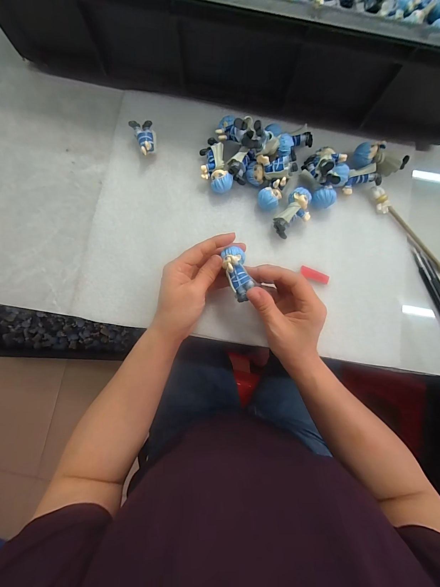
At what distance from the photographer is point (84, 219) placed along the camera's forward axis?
0.342 metres

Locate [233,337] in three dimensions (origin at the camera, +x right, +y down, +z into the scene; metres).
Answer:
(0.016, 0.053, 0.322)

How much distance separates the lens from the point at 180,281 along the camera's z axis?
0.907 ft

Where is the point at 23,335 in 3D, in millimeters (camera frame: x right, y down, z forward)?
(-736, 157, 994)

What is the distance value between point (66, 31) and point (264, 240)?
33.0cm

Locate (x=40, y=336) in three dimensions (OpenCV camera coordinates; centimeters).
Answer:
(-67.7, 16.3, 100.1)

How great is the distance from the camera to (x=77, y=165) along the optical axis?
349mm

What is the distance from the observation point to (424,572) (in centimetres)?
19.6

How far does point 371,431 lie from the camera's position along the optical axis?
292 mm

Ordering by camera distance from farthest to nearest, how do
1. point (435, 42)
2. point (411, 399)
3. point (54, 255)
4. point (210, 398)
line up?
point (411, 399) > point (210, 398) > point (54, 255) > point (435, 42)

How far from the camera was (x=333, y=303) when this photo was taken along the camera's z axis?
336 mm

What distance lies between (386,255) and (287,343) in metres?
0.191

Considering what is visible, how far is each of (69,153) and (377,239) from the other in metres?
0.420

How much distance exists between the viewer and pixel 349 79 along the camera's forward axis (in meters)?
0.316

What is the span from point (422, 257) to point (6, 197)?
21.49 inches

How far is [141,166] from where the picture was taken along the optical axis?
35.1 cm

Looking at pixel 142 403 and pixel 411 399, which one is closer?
pixel 142 403

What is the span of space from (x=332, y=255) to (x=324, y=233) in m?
0.031

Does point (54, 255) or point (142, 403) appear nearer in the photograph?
point (142, 403)

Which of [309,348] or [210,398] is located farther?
[210,398]

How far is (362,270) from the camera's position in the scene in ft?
1.116

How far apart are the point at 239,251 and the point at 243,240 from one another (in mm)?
61

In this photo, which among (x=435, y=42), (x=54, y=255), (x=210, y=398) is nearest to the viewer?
(x=435, y=42)
